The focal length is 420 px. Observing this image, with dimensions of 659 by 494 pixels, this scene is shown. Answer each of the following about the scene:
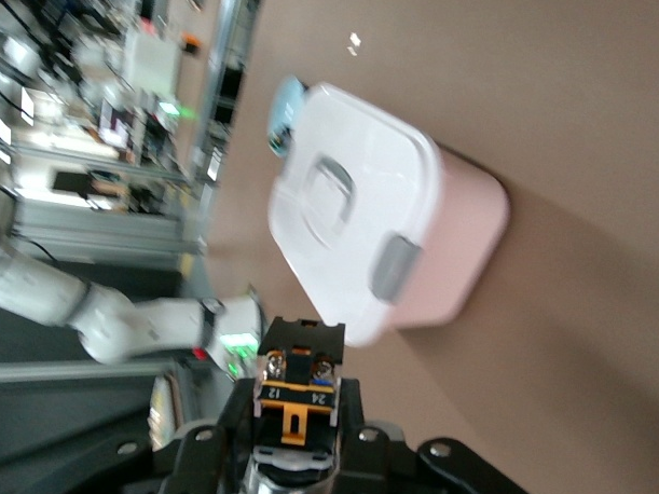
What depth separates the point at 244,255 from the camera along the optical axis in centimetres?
122.0

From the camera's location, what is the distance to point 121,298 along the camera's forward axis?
86.1 cm

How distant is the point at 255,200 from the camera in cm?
118.6

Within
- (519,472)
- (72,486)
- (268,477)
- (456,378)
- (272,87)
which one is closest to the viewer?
(72,486)

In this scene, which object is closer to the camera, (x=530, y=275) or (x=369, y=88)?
(x=530, y=275)

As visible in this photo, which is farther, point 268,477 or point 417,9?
point 417,9

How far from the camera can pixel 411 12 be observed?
2.142 ft

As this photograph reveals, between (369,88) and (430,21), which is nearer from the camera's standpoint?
(430,21)

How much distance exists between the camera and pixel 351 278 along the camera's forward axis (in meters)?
0.45

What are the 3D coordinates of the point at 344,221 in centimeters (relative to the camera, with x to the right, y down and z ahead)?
(1.7, -2.8, 46.9)

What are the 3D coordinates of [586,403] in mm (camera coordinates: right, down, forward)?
(230, 141, 370)

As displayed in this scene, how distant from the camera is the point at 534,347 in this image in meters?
0.42

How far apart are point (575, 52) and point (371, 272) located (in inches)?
11.75

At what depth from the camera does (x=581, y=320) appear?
1.252ft

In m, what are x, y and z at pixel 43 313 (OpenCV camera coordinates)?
(-0.513, 0.119, 0.737)

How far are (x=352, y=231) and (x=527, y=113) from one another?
230 millimetres

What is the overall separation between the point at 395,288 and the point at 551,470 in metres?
0.23

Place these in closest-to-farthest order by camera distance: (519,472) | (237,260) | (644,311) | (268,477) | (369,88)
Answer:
(268,477)
(644,311)
(519,472)
(369,88)
(237,260)

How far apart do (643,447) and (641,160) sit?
0.23 meters

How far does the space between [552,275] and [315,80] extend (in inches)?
27.48

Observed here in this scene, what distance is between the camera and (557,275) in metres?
0.41

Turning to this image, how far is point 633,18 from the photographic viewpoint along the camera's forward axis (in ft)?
1.22

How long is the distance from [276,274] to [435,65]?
589 millimetres
